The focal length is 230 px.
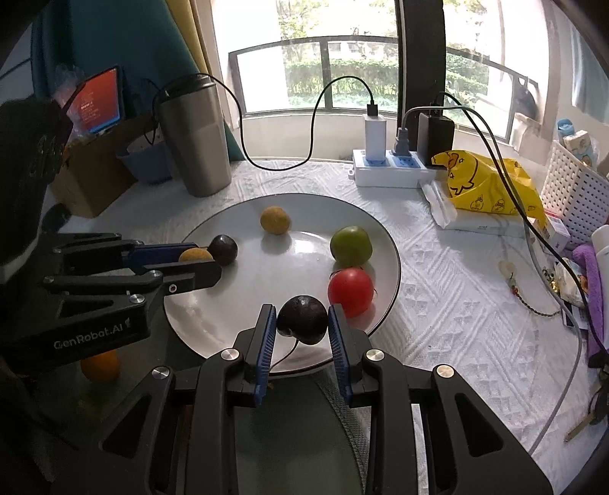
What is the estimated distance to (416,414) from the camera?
10.1cm

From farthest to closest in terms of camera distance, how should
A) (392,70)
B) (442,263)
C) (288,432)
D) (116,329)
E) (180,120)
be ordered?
1. (392,70)
2. (180,120)
3. (442,263)
4. (288,432)
5. (116,329)

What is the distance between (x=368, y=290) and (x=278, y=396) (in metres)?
0.086

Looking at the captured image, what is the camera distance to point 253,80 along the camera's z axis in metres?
1.556

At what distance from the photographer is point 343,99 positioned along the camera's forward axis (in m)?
1.537

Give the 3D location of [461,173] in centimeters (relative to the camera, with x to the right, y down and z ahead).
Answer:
(16.8, -7.8, 19.5)

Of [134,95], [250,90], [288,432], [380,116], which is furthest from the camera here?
[250,90]

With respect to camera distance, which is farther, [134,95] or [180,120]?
[134,95]

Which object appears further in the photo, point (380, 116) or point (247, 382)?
point (380, 116)

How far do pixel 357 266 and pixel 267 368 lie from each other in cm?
11.4

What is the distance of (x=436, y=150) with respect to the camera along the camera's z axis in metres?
0.240

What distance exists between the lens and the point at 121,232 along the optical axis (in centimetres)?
27.0

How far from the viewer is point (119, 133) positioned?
321 mm

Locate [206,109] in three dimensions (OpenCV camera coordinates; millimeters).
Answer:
(-118, -173, 237)

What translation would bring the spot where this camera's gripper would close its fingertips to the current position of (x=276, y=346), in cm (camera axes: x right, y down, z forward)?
(-1.7, 2.7, 1.1)

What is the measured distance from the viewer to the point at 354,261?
171 mm

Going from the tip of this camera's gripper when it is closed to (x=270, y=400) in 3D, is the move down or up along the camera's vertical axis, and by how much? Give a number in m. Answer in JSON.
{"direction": "down", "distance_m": 0.055}

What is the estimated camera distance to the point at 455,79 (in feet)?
3.683

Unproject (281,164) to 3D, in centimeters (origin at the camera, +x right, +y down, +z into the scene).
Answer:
(-3.2, -13.5, 35.9)

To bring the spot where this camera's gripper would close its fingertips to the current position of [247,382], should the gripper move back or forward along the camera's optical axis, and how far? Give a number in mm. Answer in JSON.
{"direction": "back", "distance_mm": 61}

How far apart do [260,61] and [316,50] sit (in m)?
0.461

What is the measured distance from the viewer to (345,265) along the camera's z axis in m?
0.178

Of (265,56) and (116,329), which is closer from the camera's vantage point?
(116,329)

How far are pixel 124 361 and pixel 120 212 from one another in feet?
0.957

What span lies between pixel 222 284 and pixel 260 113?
79.22 inches

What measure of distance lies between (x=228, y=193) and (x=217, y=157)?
0.053m

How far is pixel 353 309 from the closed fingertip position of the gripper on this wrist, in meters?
0.032
